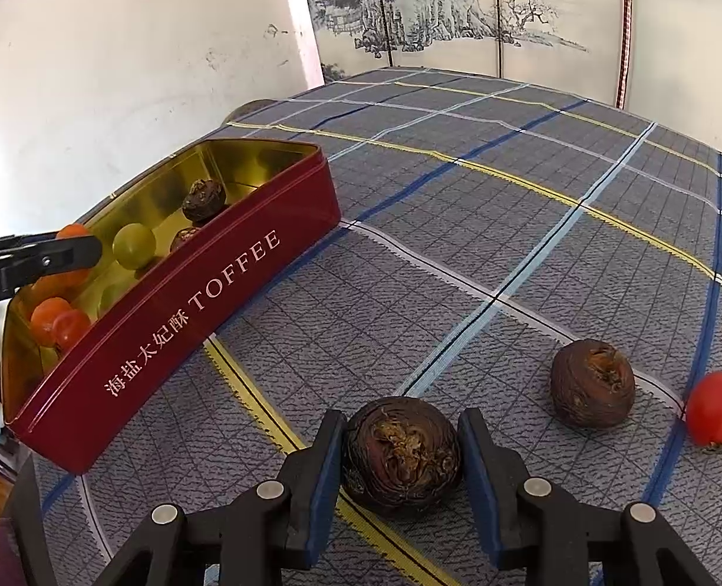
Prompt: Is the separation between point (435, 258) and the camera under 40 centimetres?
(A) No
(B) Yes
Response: B

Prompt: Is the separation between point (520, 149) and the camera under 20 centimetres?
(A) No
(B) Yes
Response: A

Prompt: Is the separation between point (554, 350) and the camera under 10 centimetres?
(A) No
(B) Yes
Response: A

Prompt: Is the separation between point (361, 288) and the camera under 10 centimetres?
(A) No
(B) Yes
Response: A

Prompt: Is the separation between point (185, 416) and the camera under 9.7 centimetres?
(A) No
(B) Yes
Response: A

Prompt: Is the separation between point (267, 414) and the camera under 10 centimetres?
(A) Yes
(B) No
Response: B

